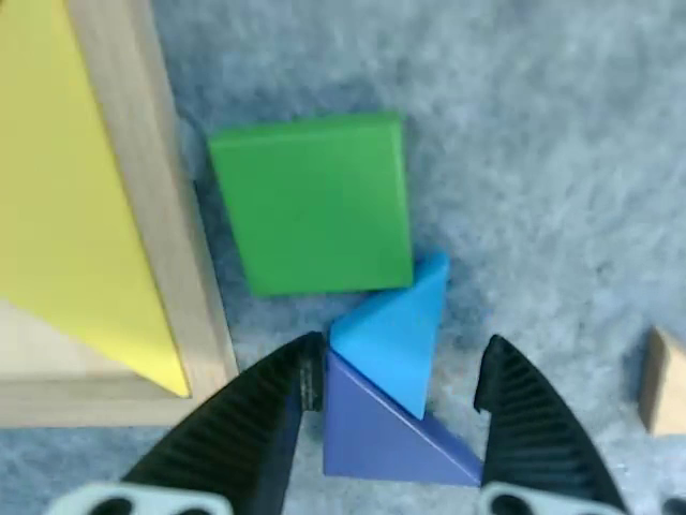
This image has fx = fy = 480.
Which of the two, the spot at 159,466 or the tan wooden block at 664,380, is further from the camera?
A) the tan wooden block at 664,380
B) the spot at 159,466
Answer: A
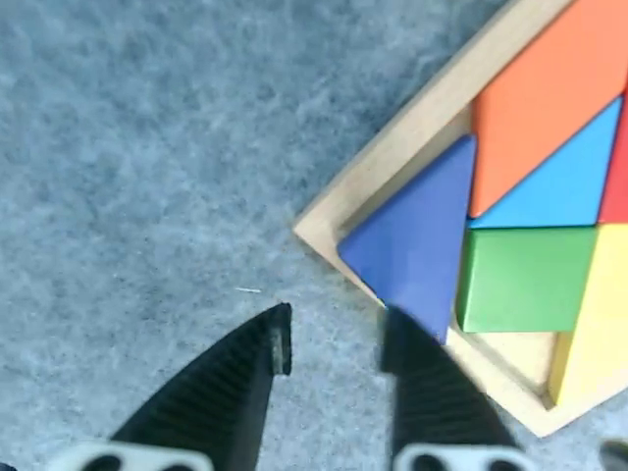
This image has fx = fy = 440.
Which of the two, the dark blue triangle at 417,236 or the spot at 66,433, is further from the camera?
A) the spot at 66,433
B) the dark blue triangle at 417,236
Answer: A
